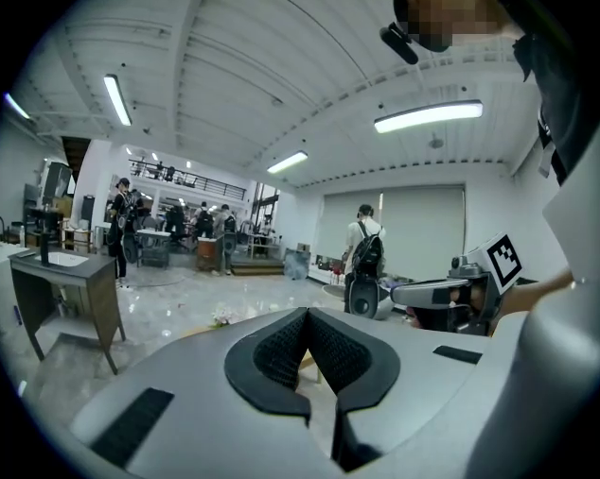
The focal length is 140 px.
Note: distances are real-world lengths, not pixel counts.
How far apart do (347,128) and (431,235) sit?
8.039 feet

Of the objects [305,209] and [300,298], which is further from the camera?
[305,209]

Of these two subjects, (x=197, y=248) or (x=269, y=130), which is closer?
(x=269, y=130)

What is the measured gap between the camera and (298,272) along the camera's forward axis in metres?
3.877

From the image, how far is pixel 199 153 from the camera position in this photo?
2818 mm

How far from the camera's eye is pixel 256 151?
2.828 metres

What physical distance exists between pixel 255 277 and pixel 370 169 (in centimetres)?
375.2

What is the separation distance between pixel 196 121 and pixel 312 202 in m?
3.541

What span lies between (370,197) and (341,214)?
35.14 inches

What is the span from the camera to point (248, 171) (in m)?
3.746

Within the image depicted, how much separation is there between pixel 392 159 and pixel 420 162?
57.9cm

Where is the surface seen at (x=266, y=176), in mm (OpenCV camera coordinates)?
(-1030, -1934, 4101)

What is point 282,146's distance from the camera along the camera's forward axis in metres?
2.535

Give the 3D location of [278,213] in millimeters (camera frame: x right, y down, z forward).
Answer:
(-834, -1002, 5520)

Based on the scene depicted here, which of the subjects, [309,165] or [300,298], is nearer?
[300,298]

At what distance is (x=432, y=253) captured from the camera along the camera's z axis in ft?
6.920

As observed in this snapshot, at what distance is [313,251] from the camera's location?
13.696 ft

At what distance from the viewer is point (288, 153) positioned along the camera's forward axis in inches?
109.28

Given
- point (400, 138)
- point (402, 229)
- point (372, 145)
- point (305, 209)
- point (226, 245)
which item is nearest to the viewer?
point (400, 138)

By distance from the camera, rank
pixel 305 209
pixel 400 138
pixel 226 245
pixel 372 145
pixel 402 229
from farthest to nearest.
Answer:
pixel 305 209, pixel 226 245, pixel 402 229, pixel 372 145, pixel 400 138

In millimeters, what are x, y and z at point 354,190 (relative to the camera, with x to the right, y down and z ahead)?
(1368, -1244, 3363)

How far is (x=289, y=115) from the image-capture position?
1721 mm

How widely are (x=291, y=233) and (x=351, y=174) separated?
2696 millimetres
